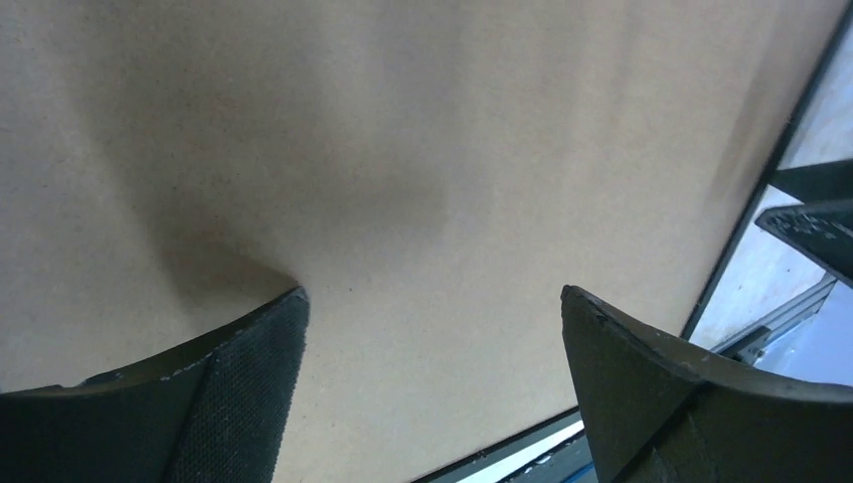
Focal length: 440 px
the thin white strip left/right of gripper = right
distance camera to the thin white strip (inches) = 13
